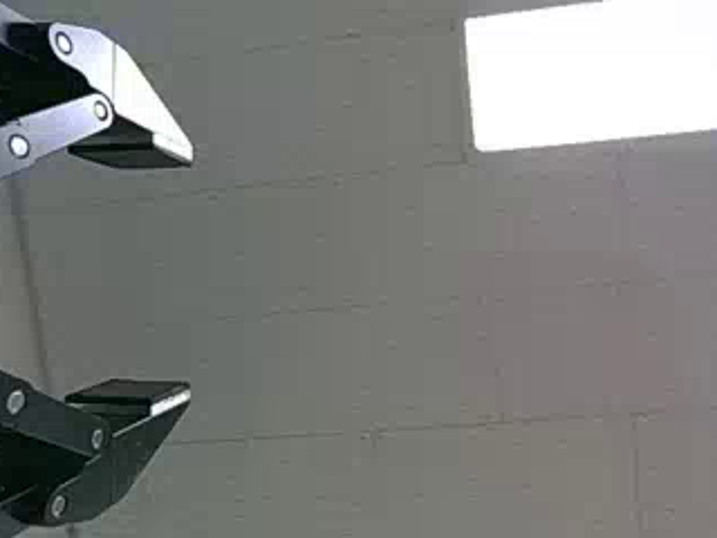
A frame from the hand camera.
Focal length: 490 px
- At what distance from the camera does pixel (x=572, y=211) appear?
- About 1.013 m.
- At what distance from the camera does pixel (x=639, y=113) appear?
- About 0.976 m.
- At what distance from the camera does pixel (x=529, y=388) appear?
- About 1.060 m.
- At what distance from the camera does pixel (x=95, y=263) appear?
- About 1.189 m.
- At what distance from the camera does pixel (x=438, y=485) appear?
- About 1.110 m.
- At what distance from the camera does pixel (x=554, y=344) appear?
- About 1.043 m.
